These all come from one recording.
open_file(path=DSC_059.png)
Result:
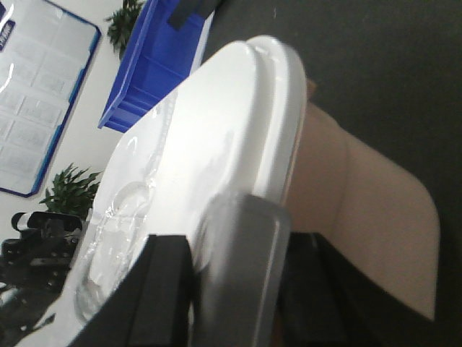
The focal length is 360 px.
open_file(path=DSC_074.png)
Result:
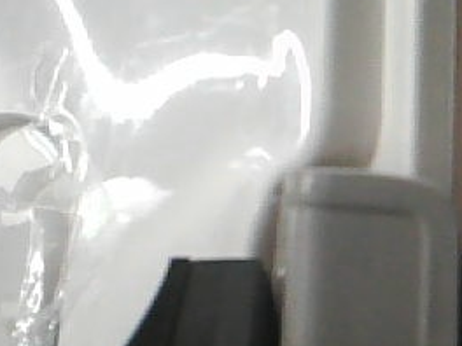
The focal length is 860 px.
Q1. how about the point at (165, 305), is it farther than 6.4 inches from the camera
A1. no

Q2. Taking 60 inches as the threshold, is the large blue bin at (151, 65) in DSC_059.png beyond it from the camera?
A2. no

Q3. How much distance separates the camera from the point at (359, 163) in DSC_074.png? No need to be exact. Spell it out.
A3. five inches

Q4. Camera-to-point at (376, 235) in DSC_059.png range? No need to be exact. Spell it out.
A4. six inches

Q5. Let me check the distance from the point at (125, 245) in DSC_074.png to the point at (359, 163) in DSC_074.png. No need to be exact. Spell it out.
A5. two inches

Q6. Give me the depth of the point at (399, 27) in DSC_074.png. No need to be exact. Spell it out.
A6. five inches

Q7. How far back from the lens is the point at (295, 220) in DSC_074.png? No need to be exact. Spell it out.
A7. four inches

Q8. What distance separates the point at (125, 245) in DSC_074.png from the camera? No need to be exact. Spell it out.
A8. seven inches

